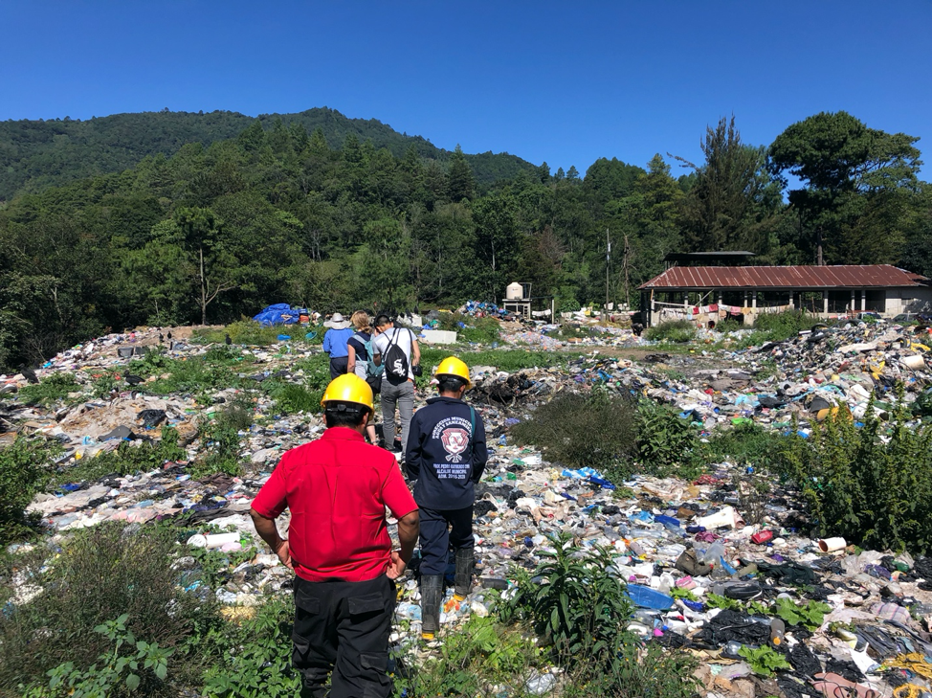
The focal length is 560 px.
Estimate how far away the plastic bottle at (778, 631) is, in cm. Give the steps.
Endpoints: (777, 618), (776, 645)
Physical span ≈ 15.6 cm
Span in pixels = √((777 − 776)² + (645 − 618)²) = 27 px
Depth = focal length × physical span / span in pixels = 560 × 15.6 / 27 = 323.6 cm
